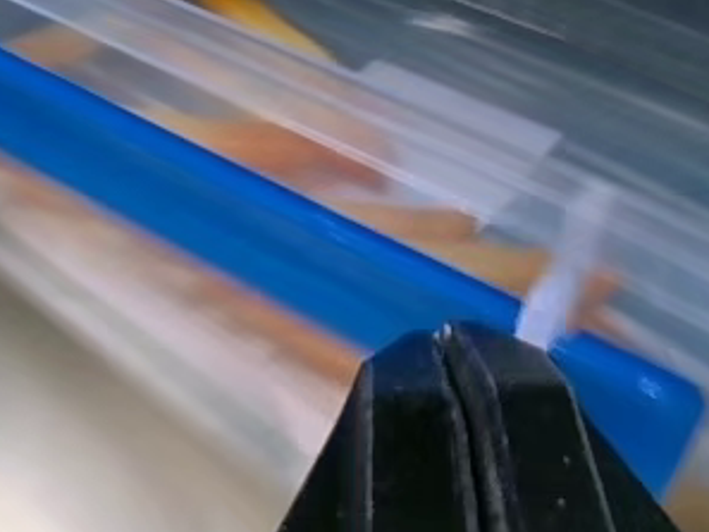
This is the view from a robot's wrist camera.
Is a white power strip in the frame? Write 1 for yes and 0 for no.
0
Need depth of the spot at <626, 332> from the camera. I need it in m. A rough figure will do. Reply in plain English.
The distance between the lens and the spot at <626, 332> is 0.10 m.
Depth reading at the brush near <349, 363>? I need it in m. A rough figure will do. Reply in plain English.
I can't spot any brush.
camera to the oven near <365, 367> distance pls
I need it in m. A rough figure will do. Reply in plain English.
I don't see an oven.
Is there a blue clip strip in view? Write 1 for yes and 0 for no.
1
